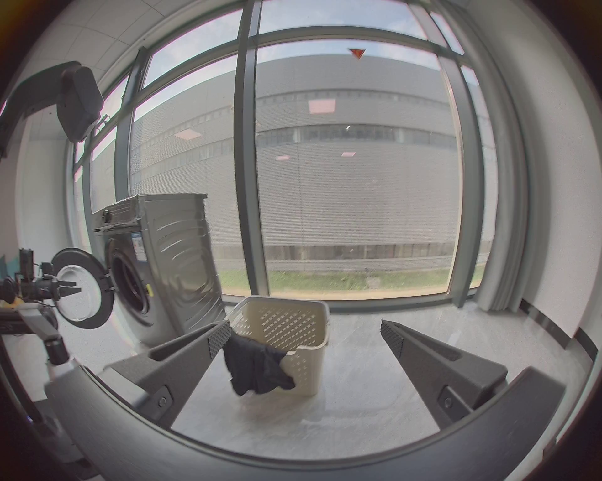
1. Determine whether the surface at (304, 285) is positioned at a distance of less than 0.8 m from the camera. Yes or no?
No.
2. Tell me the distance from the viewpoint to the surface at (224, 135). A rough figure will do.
0.92 m.
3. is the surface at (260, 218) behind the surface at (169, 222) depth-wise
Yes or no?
Yes.
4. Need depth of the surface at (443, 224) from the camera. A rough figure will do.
0.89 m.
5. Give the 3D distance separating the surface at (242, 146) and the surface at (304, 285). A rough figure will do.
0.97 m.
